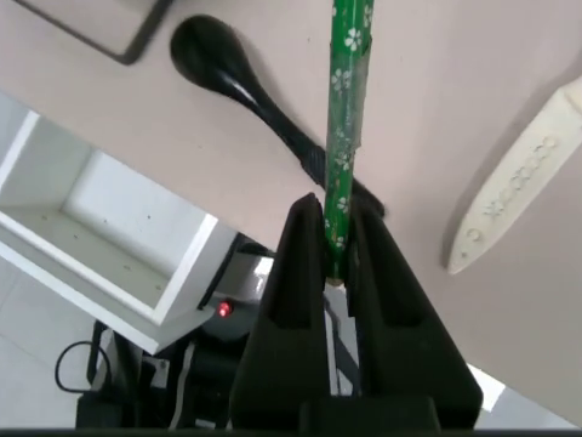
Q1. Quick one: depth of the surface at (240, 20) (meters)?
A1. 0.235 m

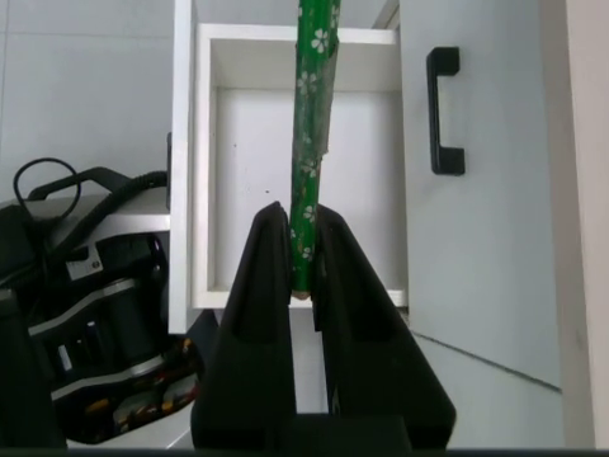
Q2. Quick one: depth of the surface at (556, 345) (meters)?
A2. 0.221 m

